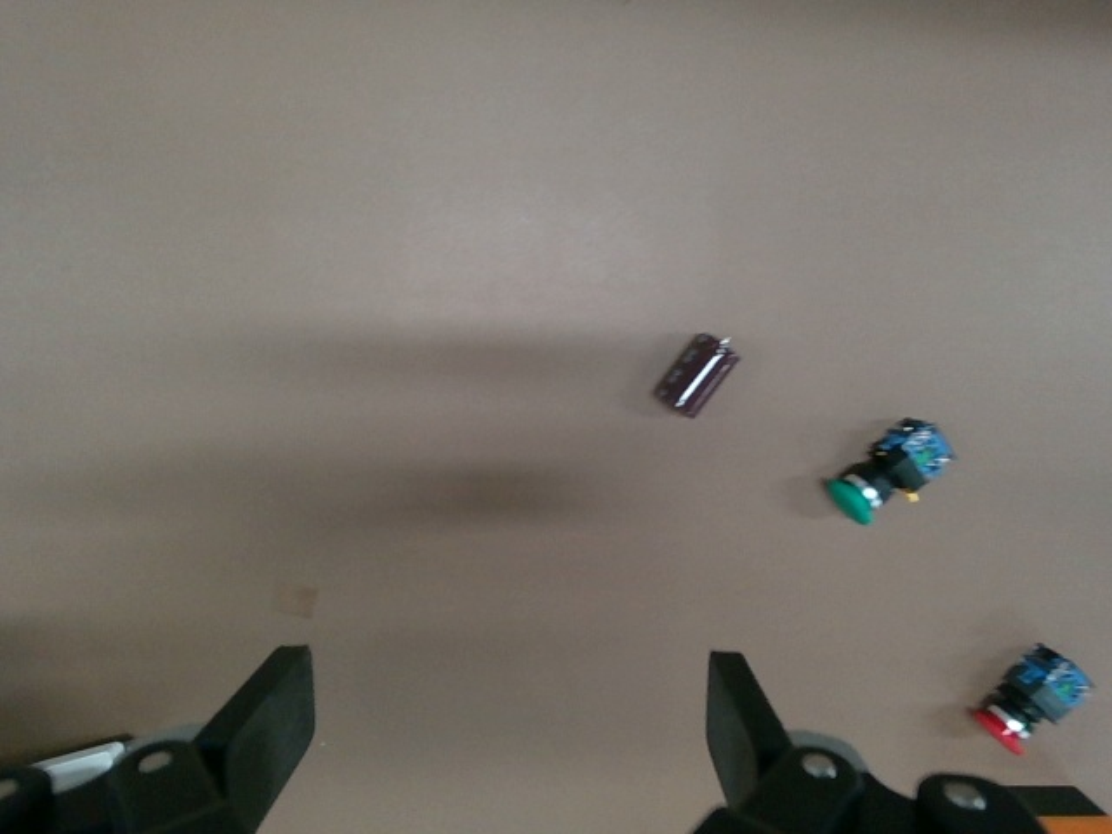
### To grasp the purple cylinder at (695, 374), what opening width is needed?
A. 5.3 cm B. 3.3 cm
B. 3.3 cm

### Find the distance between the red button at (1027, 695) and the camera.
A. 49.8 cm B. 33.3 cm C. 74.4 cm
A. 49.8 cm

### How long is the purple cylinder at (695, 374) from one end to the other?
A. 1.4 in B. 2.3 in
B. 2.3 in

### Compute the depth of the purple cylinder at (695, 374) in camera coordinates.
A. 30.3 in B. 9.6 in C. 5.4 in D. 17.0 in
D. 17.0 in

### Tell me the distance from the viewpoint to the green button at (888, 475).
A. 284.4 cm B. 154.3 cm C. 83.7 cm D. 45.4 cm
D. 45.4 cm

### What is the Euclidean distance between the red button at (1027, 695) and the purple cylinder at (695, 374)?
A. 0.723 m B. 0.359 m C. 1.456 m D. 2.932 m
B. 0.359 m

